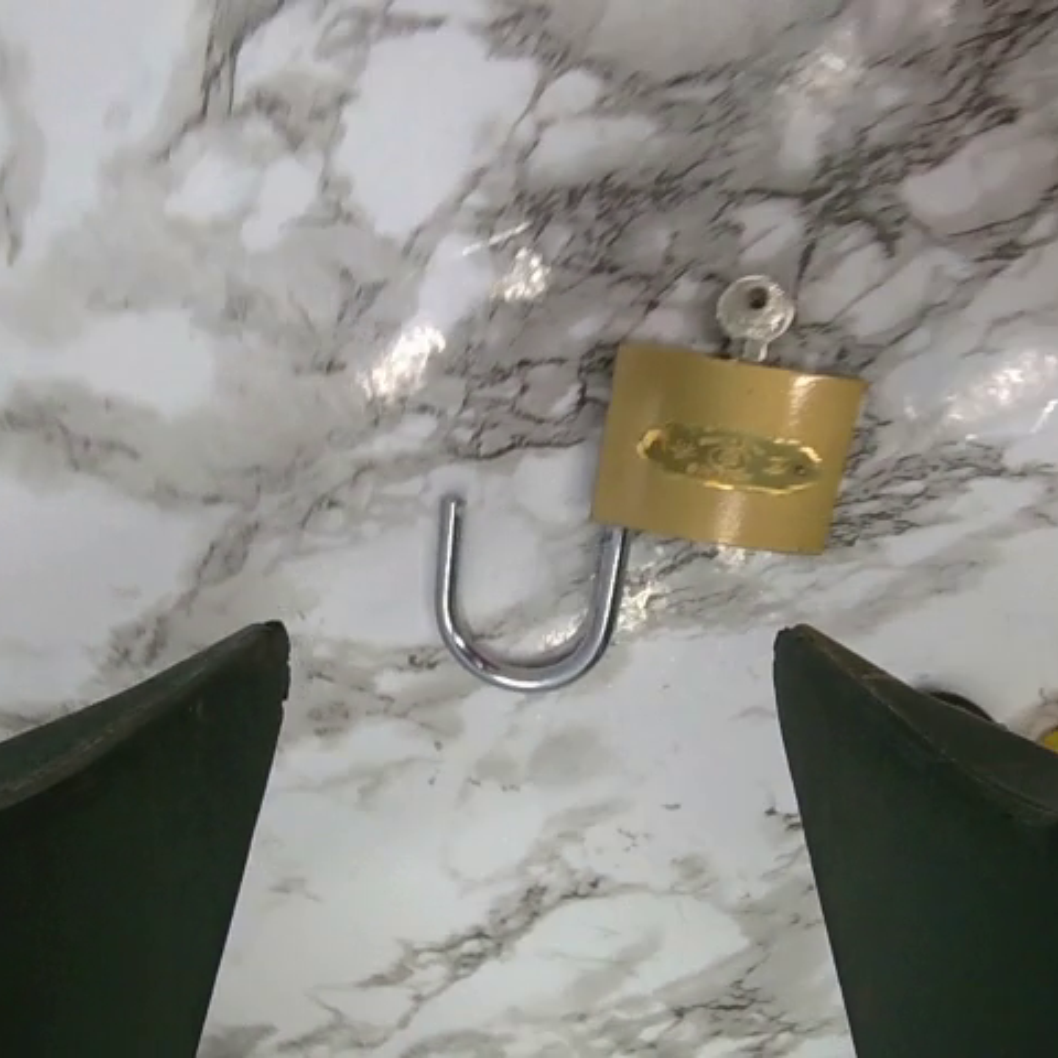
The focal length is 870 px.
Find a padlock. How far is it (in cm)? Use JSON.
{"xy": [724, 450], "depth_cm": 23.1}
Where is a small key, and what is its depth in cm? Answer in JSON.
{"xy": [752, 307], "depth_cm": 23.4}
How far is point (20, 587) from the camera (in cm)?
26.9
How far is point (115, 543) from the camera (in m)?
0.264
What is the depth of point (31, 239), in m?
0.236
